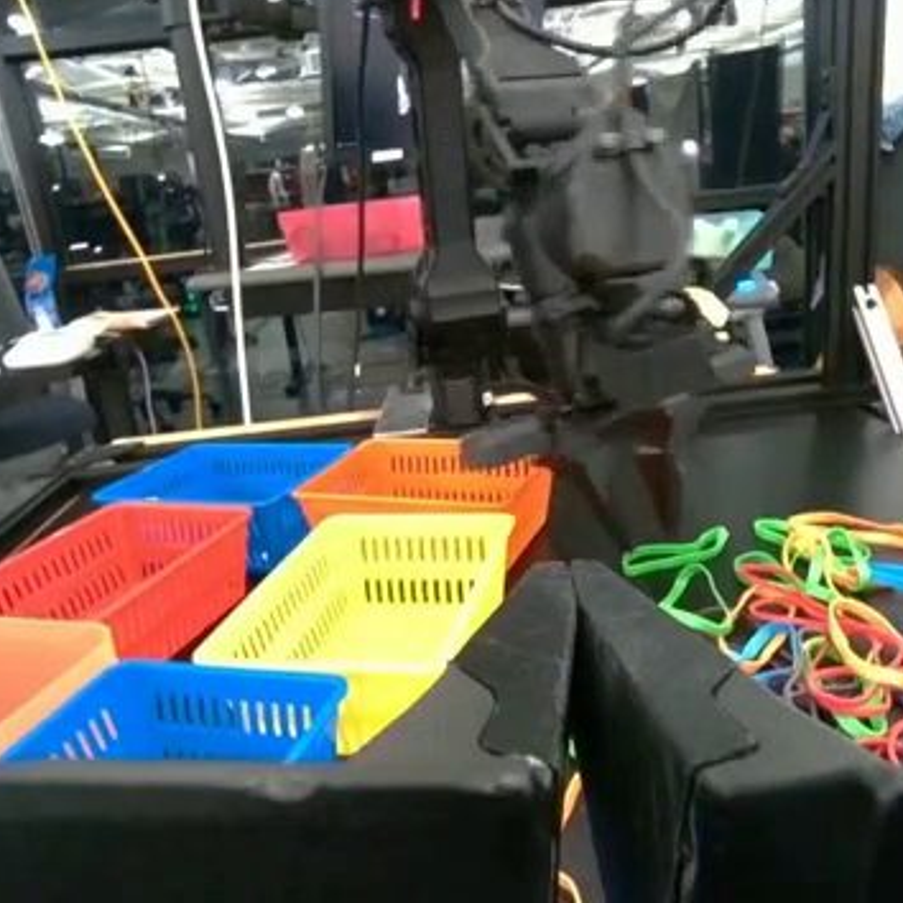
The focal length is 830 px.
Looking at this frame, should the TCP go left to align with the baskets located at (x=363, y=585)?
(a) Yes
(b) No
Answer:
(a)
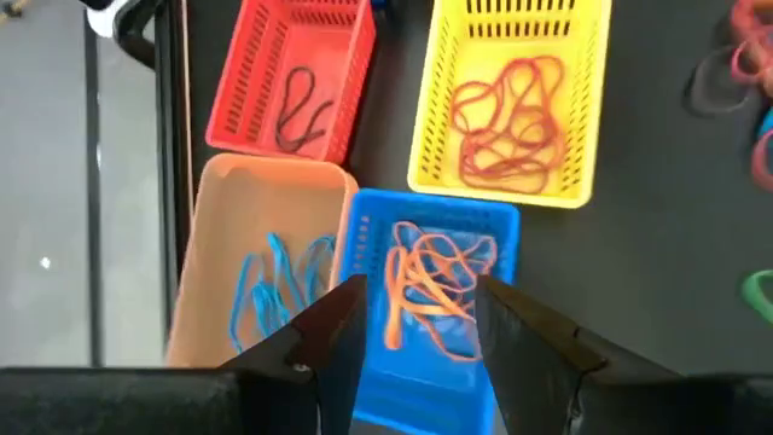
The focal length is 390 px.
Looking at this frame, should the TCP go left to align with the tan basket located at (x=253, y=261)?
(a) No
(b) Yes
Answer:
(b)
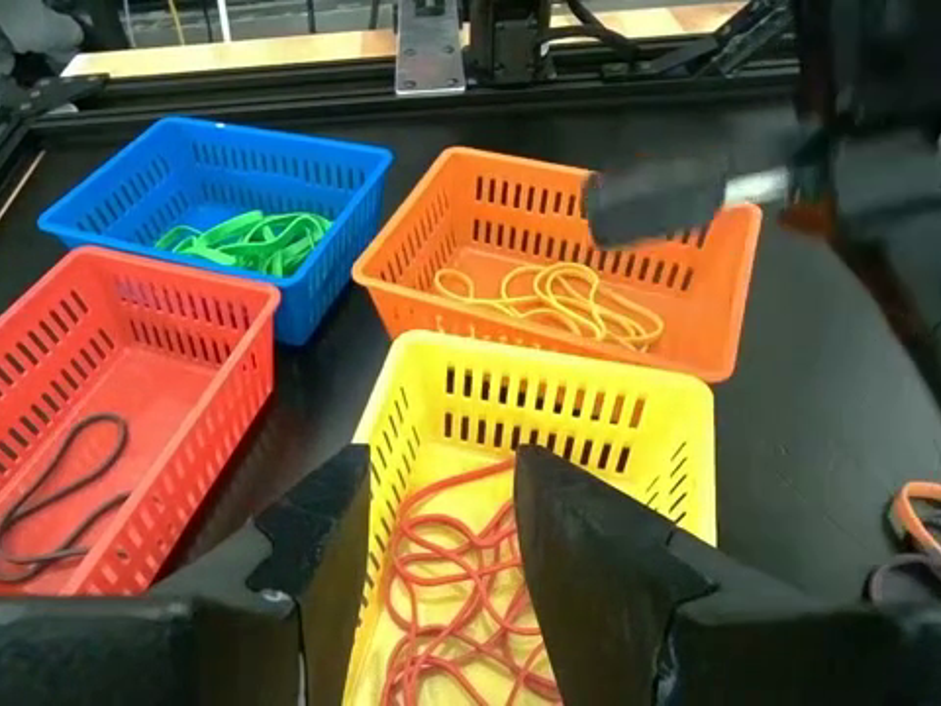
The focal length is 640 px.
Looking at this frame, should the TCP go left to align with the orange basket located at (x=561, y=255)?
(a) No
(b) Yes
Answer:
(a)
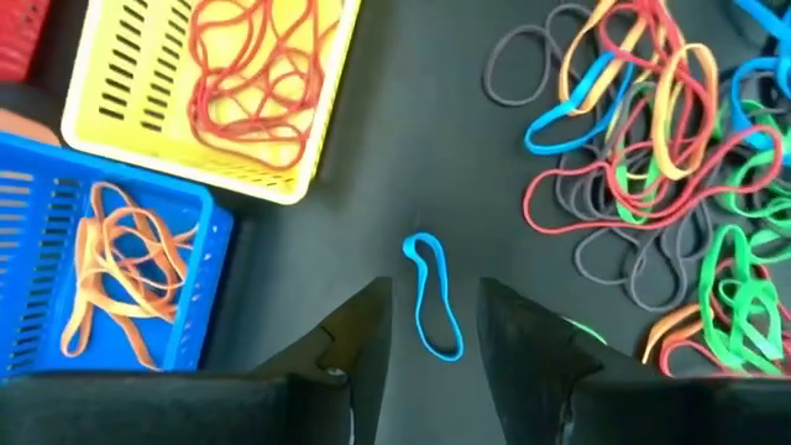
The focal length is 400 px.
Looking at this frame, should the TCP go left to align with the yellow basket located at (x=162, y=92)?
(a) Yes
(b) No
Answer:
(a)
